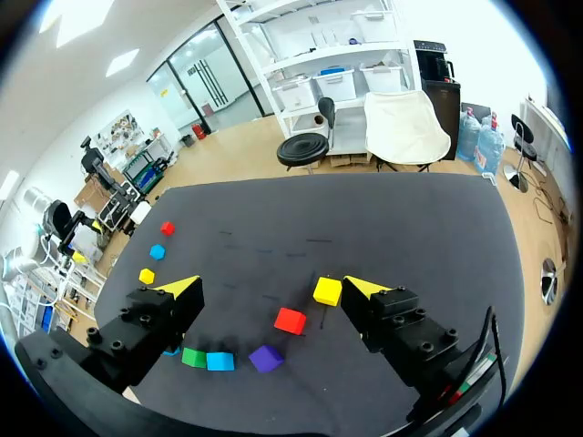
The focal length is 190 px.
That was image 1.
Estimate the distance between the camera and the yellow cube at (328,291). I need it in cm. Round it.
23cm.
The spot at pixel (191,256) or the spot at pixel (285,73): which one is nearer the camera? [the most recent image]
The spot at pixel (191,256).
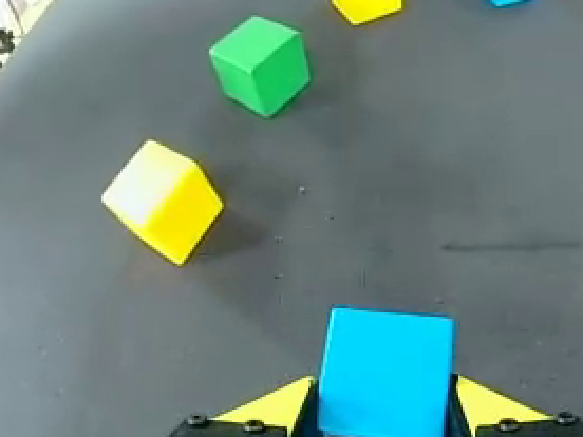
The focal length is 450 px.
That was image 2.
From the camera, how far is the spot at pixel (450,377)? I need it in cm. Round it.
10cm.
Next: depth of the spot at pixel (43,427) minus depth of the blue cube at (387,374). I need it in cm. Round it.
6cm.
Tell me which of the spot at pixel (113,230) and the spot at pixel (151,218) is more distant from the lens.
The spot at pixel (113,230).
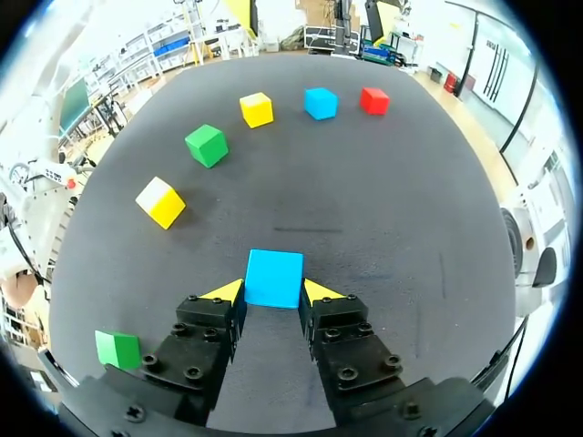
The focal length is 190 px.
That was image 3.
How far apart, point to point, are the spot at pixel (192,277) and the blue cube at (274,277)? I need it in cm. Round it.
8cm.
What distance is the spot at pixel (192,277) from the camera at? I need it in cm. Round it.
13cm.
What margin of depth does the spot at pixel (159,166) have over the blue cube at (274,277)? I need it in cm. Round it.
10cm.
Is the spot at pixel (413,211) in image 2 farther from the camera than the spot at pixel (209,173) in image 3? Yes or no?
No.
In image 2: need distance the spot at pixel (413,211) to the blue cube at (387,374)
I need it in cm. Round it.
8cm.
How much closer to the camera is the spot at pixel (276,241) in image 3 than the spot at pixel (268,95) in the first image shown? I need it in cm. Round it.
120cm.
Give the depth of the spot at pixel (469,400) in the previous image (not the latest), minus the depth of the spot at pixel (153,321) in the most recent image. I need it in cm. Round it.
-3cm.
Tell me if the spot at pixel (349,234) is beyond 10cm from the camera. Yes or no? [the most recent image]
Yes.
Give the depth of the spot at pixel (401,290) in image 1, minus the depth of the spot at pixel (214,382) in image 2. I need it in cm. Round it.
-8cm.
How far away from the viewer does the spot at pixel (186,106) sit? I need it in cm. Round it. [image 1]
382cm.
